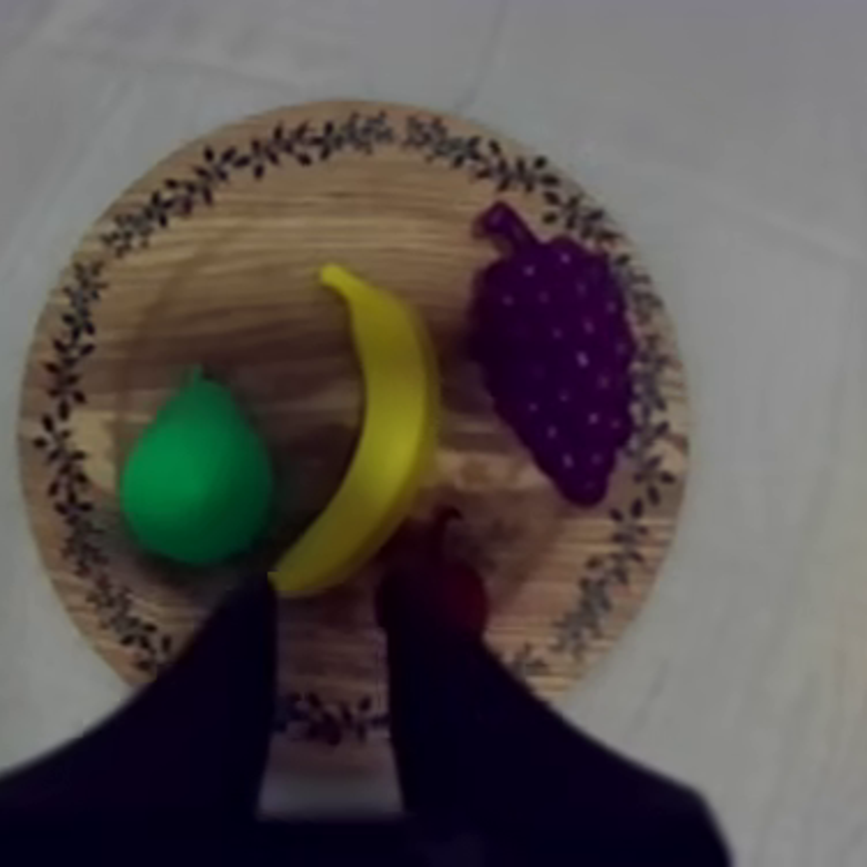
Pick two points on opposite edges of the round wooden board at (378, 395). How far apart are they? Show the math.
True size: about 30.7 cm
Edges: (23, 384), (686, 406)
Size in pixels = sqrt((686 - 23)^2 + (406 - 384)^2) = 663 px
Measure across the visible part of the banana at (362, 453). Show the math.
True size: about 12.2 cm
Edges: (342, 579), (388, 295)
Size in pixels = sqrt((388 - 342)^2 + (579 - 295)^2) = 288 px
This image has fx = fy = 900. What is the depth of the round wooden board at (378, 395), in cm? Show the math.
Distance from the camera = focal length * true size / size in pixels = 900 * 30.7 / 663 = 41.7 cm
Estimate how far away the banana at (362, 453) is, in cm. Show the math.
Distance from the camera = focal length * true size / size in pixels = 900 * 12.2 / 288 = 38.1 cm
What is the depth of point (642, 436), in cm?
38.7
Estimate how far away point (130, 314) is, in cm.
40.7
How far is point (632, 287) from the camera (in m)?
0.39
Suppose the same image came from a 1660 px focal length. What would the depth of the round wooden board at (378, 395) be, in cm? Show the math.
Distance from the camera = focal length * true size / size in pixels = 1660 * 30.7 / 663 = 76.9 cm
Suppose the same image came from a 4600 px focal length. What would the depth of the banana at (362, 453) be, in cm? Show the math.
Distance from the camera = focal length * true size / size in pixels = 4600 * 12.2 / 288 = 194.9 cm
